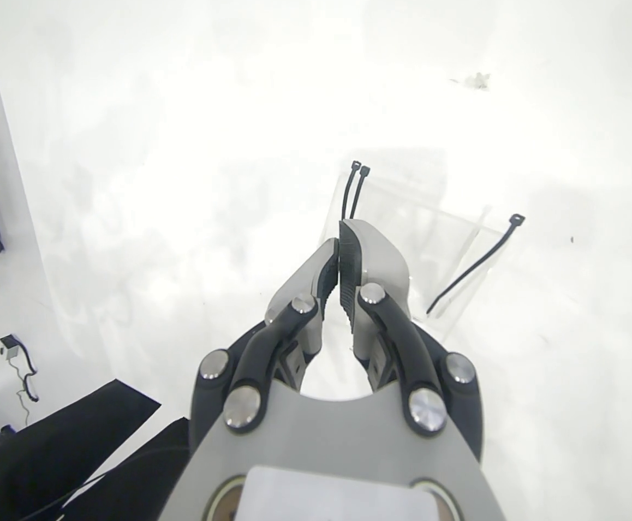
Question: I'd like the distance from the camera to the spot at pixel x=596, y=353. I need it in centimetres.
Answer: It's roughly 14.0 cm from the lens.

Question: From where this photo was taken, how far away is the spot at pixel x=534, y=137? I need it in centimetres.
Answer: The depth is 11.7 cm.

Question: Depth-wise, the spot at pixel x=548, y=394 or the spot at pixel x=292, y=346: which comes first?
Answer: The spot at pixel x=292, y=346, it seems.

Question: depth of the spot at pixel x=537, y=396
I need it in centimetres.
Answer: About 16.3 cm from the camera.

Question: Need the closer of the spot at pixel x=243, y=256 and the spot at pixel x=238, y=119 to the camera.
Answer: The spot at pixel x=238, y=119.

